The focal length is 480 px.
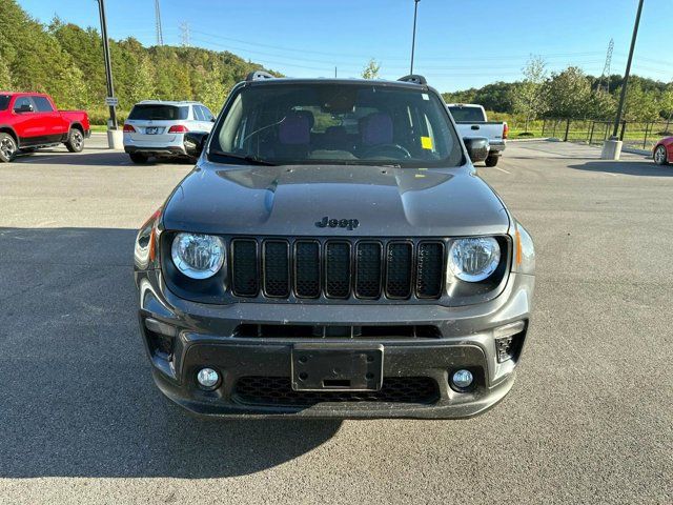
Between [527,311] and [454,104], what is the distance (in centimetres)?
1615

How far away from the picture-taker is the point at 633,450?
2.52m

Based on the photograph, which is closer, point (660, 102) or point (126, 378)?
point (126, 378)

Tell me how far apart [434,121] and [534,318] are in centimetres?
195

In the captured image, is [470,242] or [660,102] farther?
[660,102]

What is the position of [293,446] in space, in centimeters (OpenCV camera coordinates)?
(-22, 102, 253)

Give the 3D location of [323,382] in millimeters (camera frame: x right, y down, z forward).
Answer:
(-55, 545, 2025)

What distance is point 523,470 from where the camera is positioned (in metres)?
2.38

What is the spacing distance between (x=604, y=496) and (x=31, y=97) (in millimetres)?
16703

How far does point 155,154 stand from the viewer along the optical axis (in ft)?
44.0

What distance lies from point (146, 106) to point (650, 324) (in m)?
12.9

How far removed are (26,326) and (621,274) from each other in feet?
19.4

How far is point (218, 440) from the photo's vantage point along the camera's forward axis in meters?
2.57

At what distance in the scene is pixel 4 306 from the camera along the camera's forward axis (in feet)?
13.6

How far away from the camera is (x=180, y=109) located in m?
13.3

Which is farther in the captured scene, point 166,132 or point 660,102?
point 660,102

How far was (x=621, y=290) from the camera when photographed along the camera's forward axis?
4926 mm

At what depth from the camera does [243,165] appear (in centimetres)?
299

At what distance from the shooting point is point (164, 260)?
217 centimetres

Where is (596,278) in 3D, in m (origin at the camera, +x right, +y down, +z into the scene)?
(2.85, 0.28, 5.29)

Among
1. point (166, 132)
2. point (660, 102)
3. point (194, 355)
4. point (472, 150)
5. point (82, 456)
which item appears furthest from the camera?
point (660, 102)

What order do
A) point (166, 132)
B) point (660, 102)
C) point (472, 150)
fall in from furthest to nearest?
point (660, 102) > point (166, 132) > point (472, 150)

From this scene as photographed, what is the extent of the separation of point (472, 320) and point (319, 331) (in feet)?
2.16
